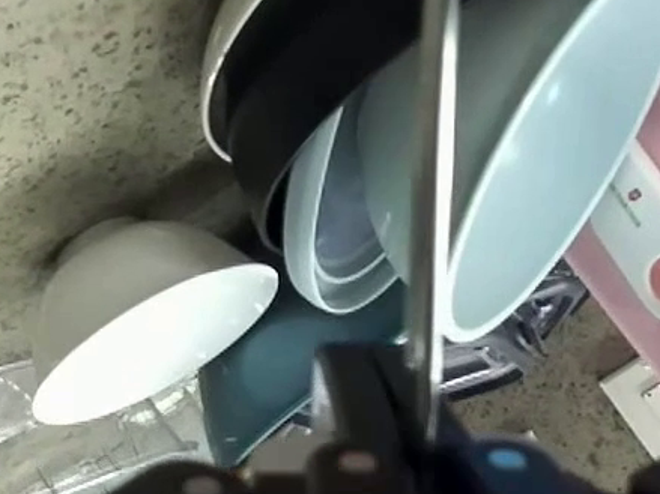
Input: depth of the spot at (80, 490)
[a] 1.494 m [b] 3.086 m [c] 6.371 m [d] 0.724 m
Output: d
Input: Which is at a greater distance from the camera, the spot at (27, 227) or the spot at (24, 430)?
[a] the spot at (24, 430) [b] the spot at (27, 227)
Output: a
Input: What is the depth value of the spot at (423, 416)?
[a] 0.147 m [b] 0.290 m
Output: a
